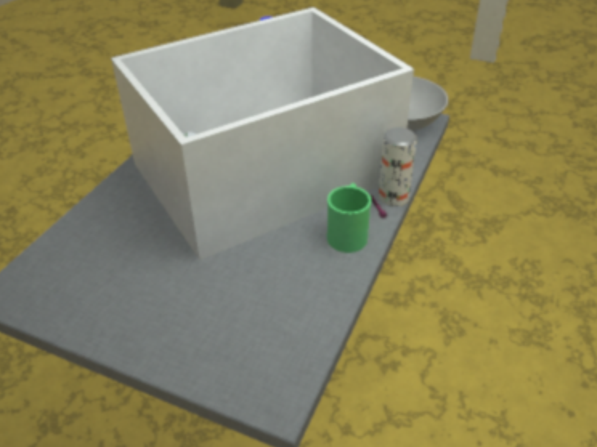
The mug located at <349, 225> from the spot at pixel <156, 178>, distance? 34.2cm
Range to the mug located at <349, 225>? 93.3cm
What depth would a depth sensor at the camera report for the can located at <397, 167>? 99.3cm
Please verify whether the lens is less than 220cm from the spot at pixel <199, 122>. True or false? true
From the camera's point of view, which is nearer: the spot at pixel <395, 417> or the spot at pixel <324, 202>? the spot at pixel <324, 202>
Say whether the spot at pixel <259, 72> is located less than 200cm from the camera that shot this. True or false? true
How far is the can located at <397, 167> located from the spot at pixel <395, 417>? 105.7cm
